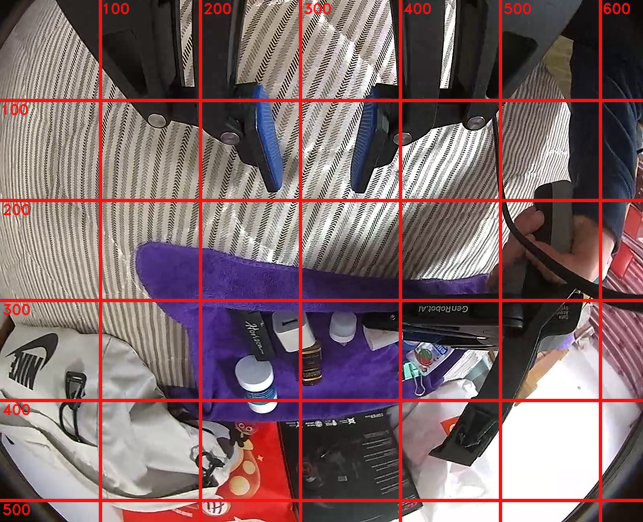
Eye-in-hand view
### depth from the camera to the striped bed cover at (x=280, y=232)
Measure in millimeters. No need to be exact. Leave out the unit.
171

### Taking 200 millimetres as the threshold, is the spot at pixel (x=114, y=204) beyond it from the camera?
No

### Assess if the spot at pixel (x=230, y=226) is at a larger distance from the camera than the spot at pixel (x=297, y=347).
No

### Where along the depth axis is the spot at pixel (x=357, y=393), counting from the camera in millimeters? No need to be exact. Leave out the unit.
303

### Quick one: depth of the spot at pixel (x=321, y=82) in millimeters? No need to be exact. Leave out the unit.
125

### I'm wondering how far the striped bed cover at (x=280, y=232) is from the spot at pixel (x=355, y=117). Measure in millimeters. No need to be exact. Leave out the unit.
92

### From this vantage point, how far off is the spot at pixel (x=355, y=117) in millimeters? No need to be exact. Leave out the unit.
140

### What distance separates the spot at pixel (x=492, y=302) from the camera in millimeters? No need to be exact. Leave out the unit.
110

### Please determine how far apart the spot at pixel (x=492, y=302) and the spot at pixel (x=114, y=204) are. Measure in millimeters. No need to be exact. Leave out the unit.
249

